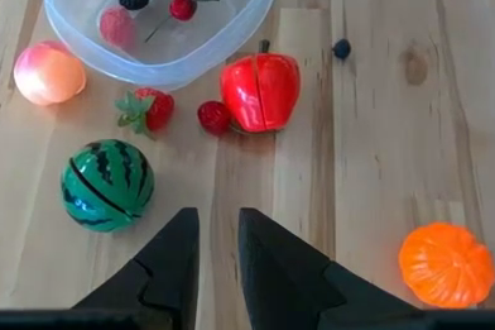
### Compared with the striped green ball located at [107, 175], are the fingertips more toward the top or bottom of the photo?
The fingertips are closer to the bottom edge than the striped green ball located at [107, 175].

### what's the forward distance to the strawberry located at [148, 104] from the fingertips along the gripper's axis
20.3 cm more.

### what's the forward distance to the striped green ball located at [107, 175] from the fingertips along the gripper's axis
13.6 cm more.

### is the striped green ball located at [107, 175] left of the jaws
Yes

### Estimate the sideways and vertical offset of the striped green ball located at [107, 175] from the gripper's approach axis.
Move the gripper 6.0 cm left and 4.0 cm down.

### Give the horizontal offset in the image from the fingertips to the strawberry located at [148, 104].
Something like 4.1 cm left.

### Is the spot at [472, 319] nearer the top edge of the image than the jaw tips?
No.

